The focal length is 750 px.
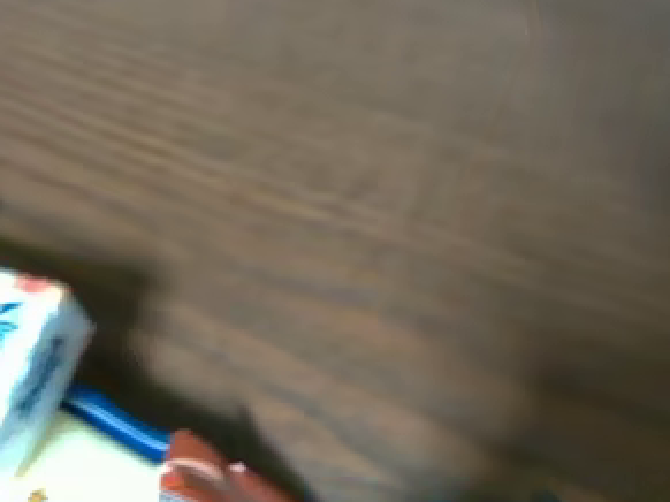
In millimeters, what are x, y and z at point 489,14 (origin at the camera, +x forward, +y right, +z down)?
(292, 60, -91)

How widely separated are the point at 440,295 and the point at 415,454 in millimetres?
54

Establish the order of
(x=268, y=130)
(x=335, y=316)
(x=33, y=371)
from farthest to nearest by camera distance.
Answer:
(x=268, y=130), (x=335, y=316), (x=33, y=371)

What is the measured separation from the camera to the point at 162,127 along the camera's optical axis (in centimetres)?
28.1

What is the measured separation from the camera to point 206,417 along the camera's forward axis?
240 millimetres

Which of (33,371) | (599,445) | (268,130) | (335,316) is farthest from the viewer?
(268,130)

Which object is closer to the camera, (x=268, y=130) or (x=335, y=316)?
(x=335, y=316)

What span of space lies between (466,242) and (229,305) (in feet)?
0.274

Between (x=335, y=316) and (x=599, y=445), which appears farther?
(x=335, y=316)

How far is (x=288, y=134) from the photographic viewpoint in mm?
277

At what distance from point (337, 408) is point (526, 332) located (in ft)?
0.220

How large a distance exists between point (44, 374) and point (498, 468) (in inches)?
5.37

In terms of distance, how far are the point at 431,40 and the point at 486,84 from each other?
0.092ft

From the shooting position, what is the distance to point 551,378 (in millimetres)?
237

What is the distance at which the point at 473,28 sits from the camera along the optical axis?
290 millimetres

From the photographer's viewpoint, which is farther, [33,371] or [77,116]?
[77,116]

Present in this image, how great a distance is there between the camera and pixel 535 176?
0.868 feet

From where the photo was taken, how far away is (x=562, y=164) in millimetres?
266

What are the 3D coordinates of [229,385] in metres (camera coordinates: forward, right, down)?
(0.243, -0.034, 0.044)

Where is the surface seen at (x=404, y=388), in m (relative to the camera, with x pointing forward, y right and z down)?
(0.239, 0.023, 0.044)

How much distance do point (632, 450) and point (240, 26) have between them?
20.9cm

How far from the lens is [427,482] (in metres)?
0.227

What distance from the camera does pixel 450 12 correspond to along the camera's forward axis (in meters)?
0.293
